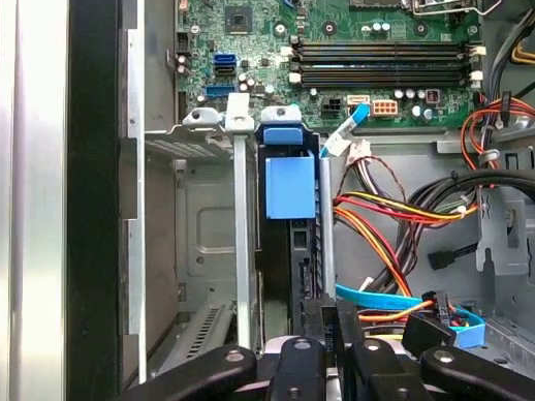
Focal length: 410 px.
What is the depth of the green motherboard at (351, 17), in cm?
32.8
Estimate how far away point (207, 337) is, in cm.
23.7
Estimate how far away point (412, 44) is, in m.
0.323
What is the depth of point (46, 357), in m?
0.312
